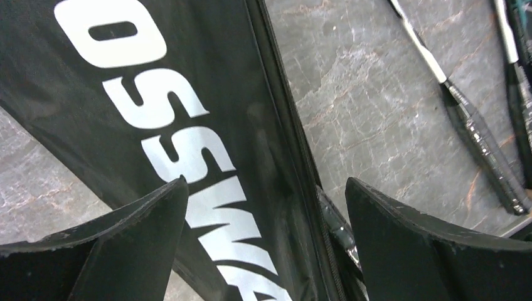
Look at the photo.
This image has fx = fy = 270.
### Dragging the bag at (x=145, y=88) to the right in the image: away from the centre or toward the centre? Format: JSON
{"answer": "toward the centre"}

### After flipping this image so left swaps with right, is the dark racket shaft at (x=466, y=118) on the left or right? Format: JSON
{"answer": "left"}

